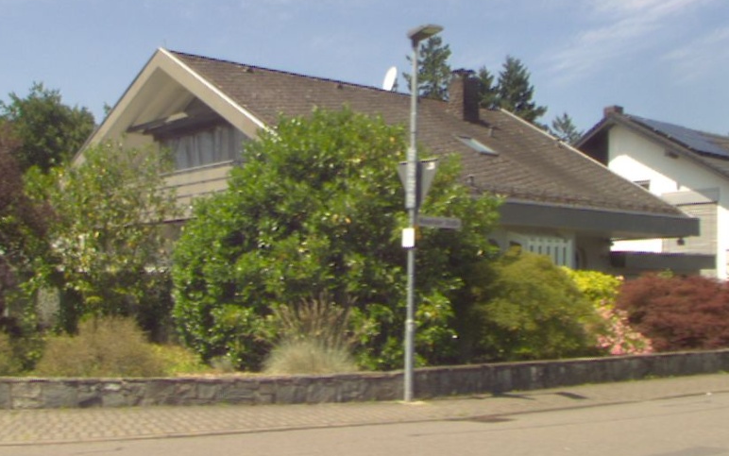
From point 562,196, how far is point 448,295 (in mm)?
9563

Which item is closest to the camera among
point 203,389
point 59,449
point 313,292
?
point 59,449

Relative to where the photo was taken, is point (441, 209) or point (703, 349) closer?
point (441, 209)

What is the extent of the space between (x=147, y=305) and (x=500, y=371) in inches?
396

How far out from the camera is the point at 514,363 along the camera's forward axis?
15857 mm

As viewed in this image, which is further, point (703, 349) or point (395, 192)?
point (703, 349)

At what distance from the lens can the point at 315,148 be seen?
1665 centimetres

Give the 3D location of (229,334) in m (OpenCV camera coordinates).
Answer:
(-2.42, 1.83, 16.35)

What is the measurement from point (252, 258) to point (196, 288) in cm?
146

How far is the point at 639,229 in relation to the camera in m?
25.7

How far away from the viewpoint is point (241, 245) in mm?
16628

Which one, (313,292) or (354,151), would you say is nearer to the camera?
(313,292)

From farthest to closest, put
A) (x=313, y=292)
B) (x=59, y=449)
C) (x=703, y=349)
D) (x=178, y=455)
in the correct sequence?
(x=703, y=349)
(x=313, y=292)
(x=59, y=449)
(x=178, y=455)

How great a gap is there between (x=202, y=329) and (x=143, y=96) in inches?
375

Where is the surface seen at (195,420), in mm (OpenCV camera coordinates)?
(-2096, 2288, 11214)

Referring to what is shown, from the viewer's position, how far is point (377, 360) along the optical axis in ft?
48.8

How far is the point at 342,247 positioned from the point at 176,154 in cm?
731

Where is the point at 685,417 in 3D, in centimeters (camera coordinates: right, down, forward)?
(411, 237, 1236)

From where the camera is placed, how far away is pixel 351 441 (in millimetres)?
9753

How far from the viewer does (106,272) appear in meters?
19.6

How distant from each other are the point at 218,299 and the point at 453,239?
167 inches

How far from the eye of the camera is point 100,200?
2096 cm

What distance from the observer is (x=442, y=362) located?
15831 millimetres
